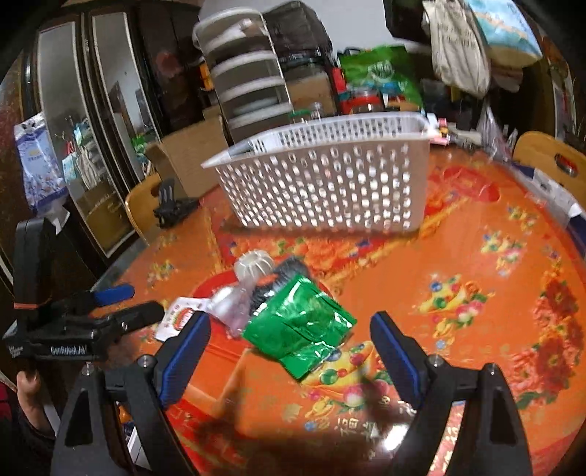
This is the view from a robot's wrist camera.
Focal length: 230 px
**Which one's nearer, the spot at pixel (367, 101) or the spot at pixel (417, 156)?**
the spot at pixel (417, 156)

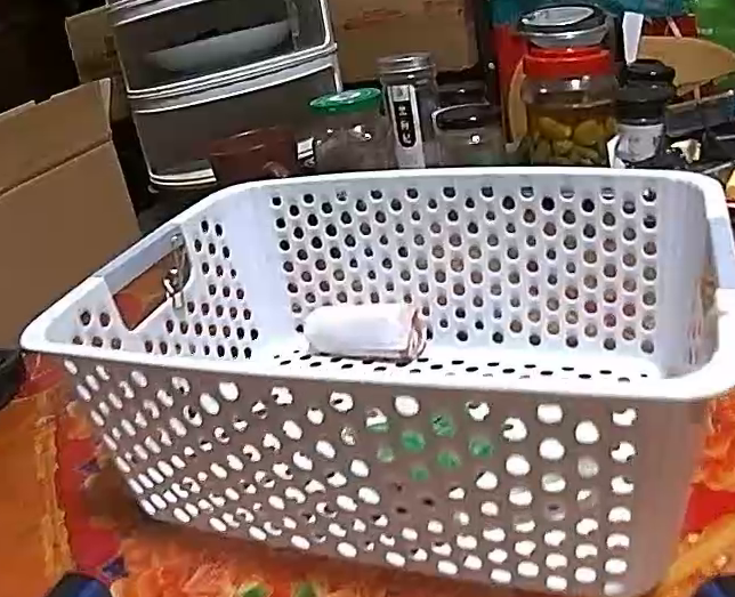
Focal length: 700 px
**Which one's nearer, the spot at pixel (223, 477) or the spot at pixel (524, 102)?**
the spot at pixel (223, 477)

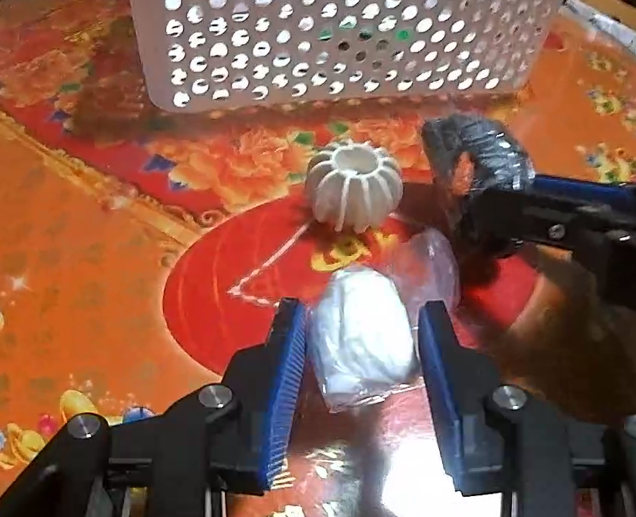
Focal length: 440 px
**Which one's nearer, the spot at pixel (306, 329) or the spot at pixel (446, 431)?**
the spot at pixel (446, 431)

